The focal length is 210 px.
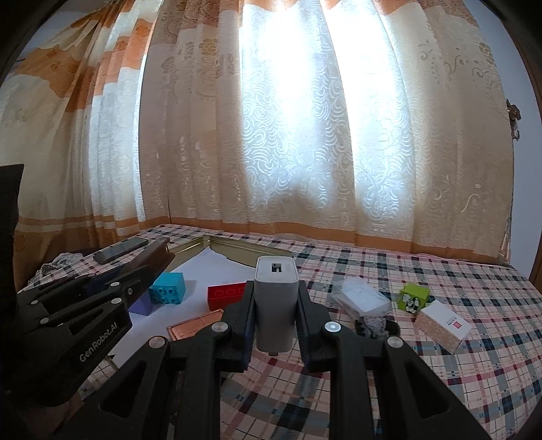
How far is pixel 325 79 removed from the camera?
353 millimetres

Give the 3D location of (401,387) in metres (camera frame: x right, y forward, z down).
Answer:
(0.039, 0.041, 0.047)

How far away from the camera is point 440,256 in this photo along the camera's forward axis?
1.288ft

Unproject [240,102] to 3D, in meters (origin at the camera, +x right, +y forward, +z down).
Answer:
(-0.082, 0.439, -0.324)

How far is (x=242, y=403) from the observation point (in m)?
0.134

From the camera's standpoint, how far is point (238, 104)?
0.442 meters

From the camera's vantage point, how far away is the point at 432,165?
347 mm

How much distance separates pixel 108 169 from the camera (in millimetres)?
676

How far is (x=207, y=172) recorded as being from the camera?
22.03 inches

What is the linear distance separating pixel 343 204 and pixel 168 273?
1.255ft

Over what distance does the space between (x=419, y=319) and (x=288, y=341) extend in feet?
0.705

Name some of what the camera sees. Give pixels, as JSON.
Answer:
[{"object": "plaid tablecloth", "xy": [474, 383]}, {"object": "wall", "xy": [526, 169]}]

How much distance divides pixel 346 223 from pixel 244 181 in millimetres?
275

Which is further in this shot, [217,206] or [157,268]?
[217,206]

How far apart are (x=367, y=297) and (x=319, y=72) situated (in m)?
0.457

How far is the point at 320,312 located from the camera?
0.089m

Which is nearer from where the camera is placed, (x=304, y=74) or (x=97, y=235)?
(x=304, y=74)

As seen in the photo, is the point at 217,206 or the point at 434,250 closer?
the point at 434,250
